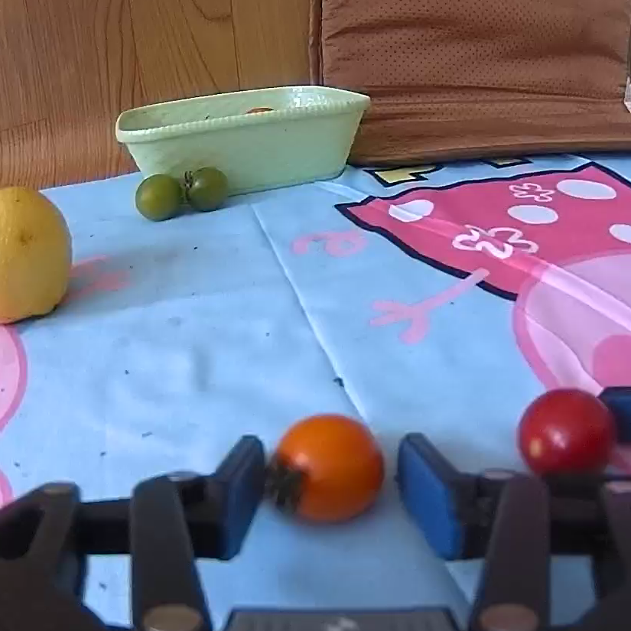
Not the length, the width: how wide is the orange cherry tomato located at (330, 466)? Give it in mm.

22 mm

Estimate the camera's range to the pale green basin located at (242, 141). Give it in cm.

33.8 cm

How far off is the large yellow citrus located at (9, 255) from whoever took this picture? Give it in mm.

207 mm

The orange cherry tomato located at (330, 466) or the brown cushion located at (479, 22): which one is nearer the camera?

the orange cherry tomato

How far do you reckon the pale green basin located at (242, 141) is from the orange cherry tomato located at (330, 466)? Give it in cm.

25.4 cm

